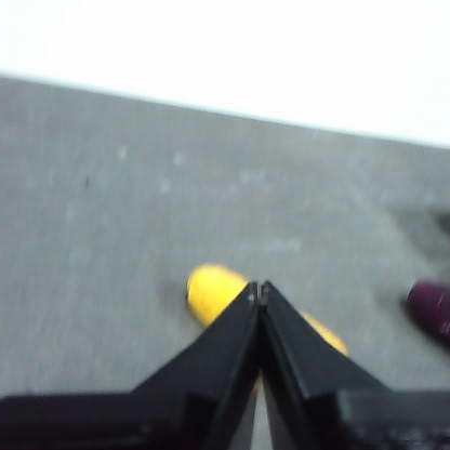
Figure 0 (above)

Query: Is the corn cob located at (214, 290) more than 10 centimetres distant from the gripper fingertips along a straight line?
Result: Yes.
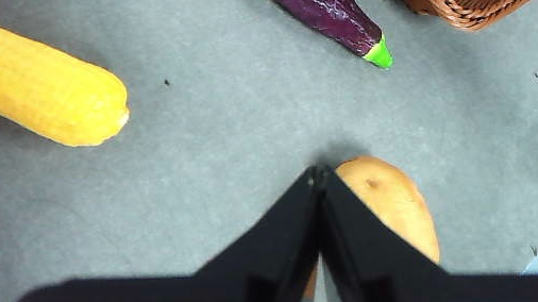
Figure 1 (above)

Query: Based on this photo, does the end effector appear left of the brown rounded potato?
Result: Yes.
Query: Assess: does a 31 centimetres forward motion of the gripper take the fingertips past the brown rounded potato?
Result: Yes.
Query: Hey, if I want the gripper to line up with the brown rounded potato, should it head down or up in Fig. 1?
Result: Down.
